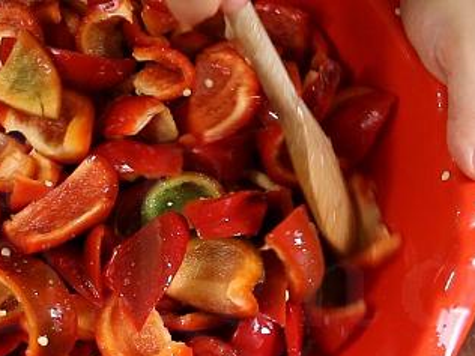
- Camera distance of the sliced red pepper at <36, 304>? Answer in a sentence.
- It's 76.6 cm away.
